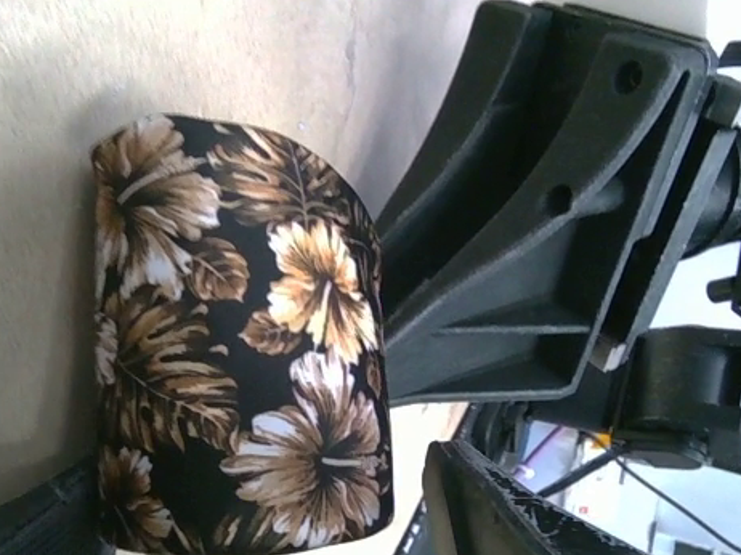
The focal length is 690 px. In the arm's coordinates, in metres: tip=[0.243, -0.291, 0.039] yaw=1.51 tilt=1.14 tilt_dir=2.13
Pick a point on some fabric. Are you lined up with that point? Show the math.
Fabric: at (239, 339)
Spot straight below the gripper: (287, 458)
Error right in the image ≈ -0.026 m
Error up in the image ≈ 0.034 m
Image right, in the arm's axes = (cos(yaw), sin(yaw)) = (cos(1.51), sin(1.51)) = (0.061, 0.998)
Image up, in the arm's axes = (-sin(yaw), cos(yaw)) = (-0.998, 0.061)
Move = error right × image right + error up × image up = -0.026 × (0.061, 0.998) + 0.034 × (-0.998, 0.061) = (-0.036, -0.024) m
New position = tip + move = (0.243, -0.291) + (-0.036, -0.024) = (0.207, -0.315) m
Distance to move = √((-0.036)² + (-0.024)²) = 0.043 m
Lined up (within 0.02 m)? 0.043 ≥ 0.02, so no
